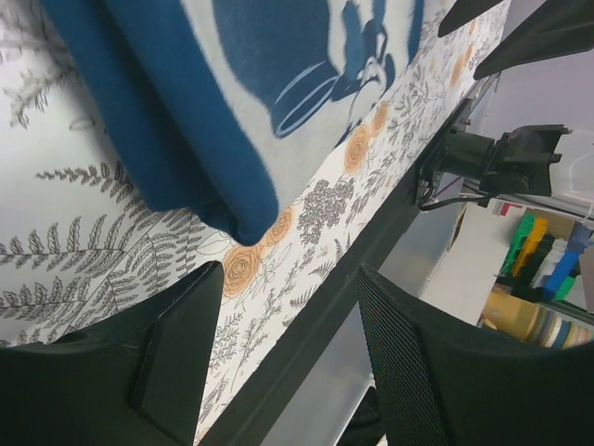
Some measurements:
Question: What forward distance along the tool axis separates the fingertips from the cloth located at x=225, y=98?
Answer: Close to 28 millimetres.

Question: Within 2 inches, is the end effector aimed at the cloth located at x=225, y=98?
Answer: No

